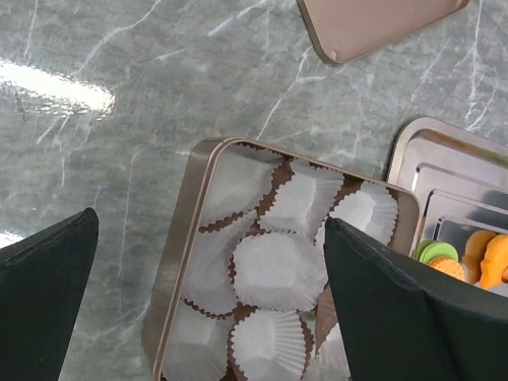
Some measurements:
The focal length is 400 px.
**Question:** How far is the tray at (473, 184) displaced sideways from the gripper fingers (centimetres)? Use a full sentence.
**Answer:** Relative to the jaws, the side-to-side position of the tray at (473, 184) is 26.7 centimetres right.

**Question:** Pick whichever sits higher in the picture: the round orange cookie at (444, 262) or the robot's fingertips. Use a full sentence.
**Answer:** The robot's fingertips are higher in the picture.

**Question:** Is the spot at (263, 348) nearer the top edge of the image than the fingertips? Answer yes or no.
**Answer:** No.

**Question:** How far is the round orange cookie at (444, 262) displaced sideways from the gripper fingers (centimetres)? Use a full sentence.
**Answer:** Relative to the jaws, the side-to-side position of the round orange cookie at (444, 262) is 22.0 centimetres right.

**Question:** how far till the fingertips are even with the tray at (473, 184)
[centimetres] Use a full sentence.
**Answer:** The gripper's remaining advance to be level with the tray at (473, 184) is 18.2 centimetres.

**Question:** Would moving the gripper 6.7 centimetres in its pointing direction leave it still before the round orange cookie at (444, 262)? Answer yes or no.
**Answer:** Yes.

